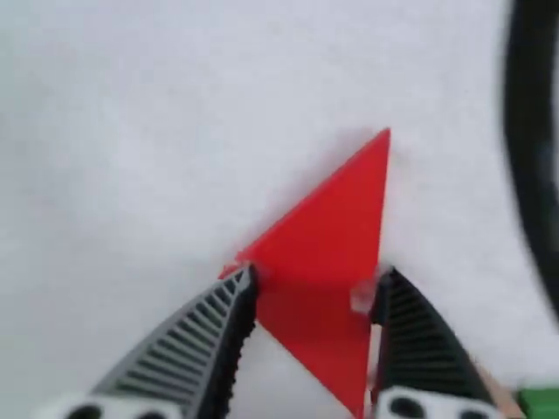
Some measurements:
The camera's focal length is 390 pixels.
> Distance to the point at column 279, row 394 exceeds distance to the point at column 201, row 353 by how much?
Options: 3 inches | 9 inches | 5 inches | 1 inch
3 inches
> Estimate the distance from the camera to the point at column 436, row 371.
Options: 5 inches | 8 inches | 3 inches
3 inches
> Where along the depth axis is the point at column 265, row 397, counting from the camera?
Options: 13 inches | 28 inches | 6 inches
6 inches
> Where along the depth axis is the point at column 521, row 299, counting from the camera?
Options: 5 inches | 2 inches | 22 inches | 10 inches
5 inches
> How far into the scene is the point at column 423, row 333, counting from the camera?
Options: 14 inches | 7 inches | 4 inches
4 inches
